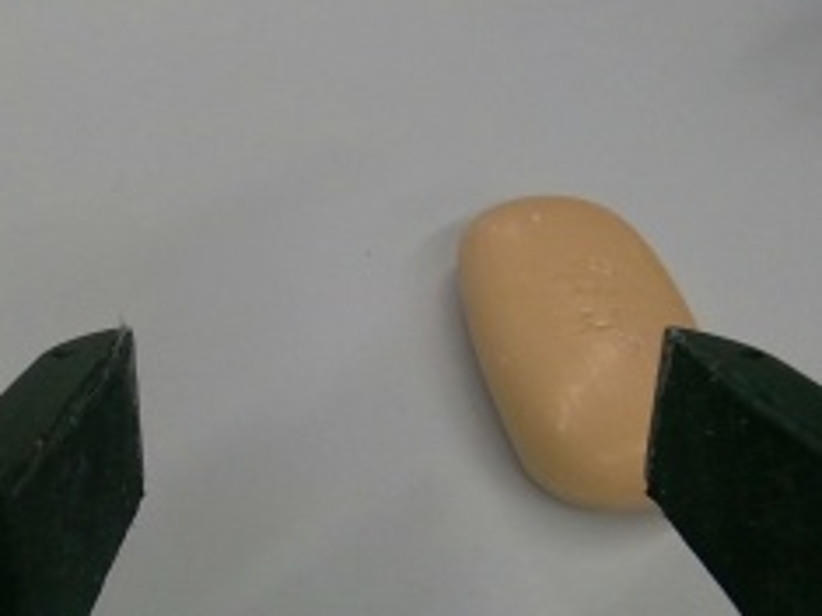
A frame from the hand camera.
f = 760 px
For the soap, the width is 2.2 inches.
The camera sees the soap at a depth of 7.4 inches.
